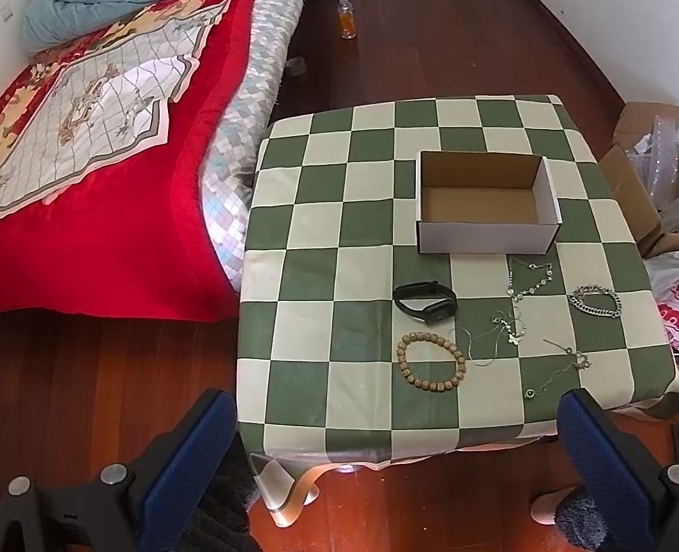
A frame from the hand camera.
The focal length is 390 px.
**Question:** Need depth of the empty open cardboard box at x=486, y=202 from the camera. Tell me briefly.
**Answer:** Somewhere near 518mm.

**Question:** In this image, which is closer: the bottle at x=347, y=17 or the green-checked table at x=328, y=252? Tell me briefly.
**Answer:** The green-checked table, it seems.

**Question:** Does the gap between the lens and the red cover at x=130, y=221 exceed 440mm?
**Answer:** yes

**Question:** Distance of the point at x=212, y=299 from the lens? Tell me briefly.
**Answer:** It's 740mm away.

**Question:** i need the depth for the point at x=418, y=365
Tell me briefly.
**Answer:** The point at x=418, y=365 sits about 433mm away.

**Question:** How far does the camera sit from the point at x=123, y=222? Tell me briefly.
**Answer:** It's 606mm away.

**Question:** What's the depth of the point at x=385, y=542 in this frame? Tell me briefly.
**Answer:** I'd say 685mm.

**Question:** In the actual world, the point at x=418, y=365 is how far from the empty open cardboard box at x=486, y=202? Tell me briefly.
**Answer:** Roughly 252mm.

